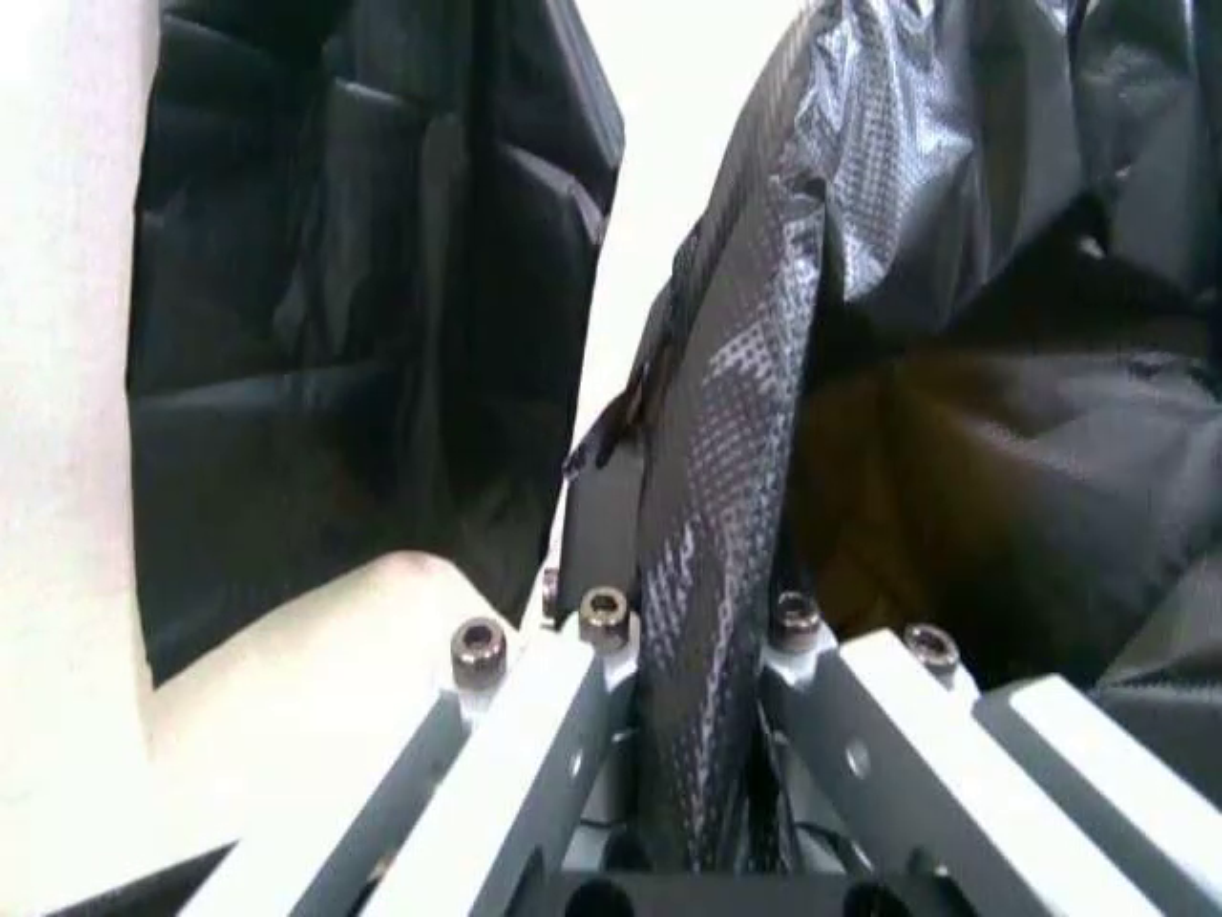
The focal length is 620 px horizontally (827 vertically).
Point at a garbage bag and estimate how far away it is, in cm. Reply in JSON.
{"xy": [379, 176], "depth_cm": 35.8}
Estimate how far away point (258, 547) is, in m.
0.346
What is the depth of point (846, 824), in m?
0.081
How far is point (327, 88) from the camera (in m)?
0.322
